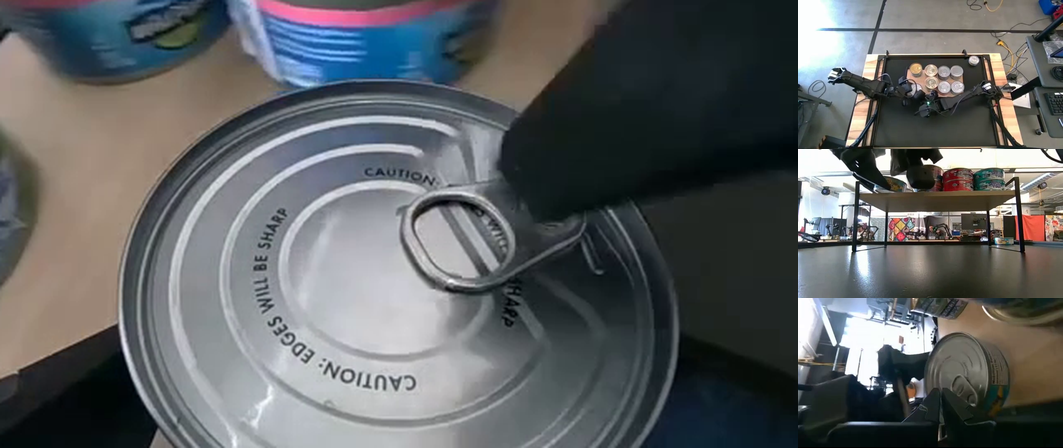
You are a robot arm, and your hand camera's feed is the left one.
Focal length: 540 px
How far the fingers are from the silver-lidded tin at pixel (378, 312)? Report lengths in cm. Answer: 3.1 cm.
